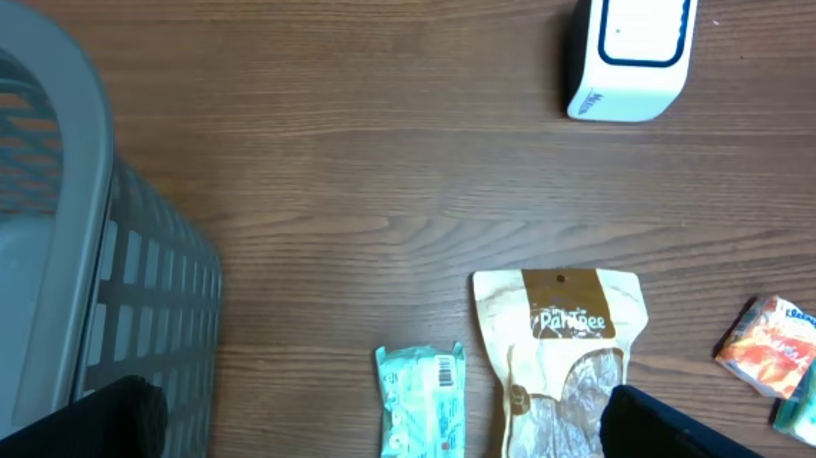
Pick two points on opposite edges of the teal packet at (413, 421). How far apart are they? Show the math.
True span ≈ 6.9 cm
Endpoints: (383, 423), (465, 419)
Span in pixels = √((465 - 383)² + (423 - 419)²) = 82 px
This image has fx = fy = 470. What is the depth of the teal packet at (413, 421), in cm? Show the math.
Distance from the camera = focal length · true span / span in pixels = 470 · 6.9 / 82 = 39.5 cm
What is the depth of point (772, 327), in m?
0.394
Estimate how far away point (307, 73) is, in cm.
46.9
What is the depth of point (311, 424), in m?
0.410
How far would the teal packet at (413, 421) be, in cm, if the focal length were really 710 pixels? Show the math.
Distance from the camera = focal length · true span / span in pixels = 710 · 6.9 / 82 = 59.7 cm
